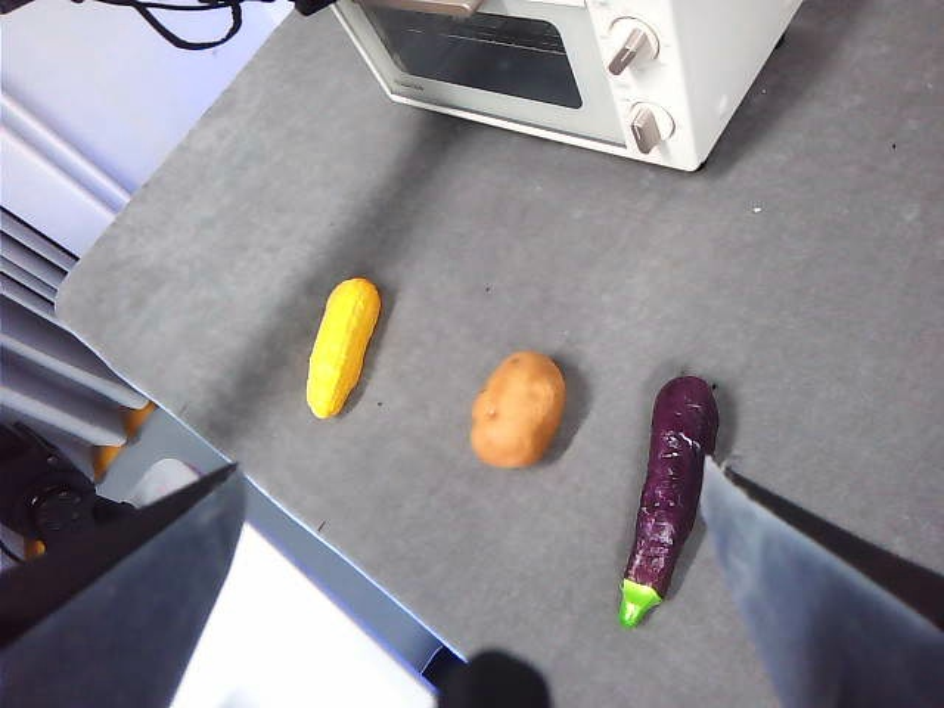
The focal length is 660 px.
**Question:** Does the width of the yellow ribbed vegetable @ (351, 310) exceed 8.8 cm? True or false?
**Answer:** false

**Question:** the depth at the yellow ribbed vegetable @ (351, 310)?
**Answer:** 596 mm

